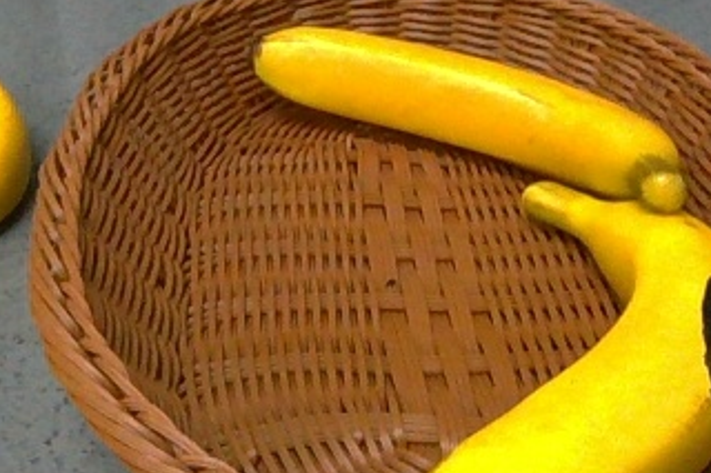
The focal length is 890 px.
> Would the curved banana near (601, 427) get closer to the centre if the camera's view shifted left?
No
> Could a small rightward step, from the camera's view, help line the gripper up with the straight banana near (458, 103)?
Yes
